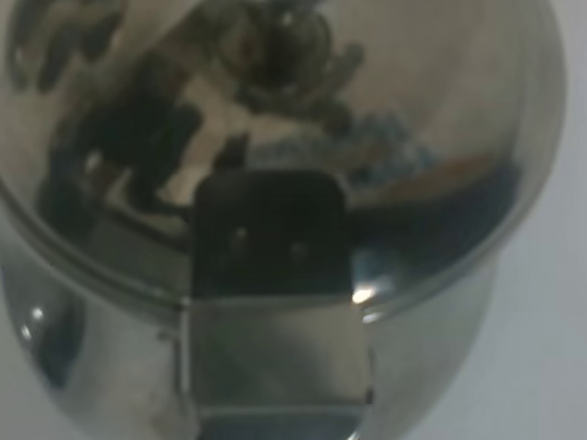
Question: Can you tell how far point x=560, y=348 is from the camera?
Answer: Around 33.0 cm

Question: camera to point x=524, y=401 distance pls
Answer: Around 33.2 cm

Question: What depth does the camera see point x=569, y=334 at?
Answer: Around 32.9 cm

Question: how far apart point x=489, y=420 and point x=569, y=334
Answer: Around 4.3 cm

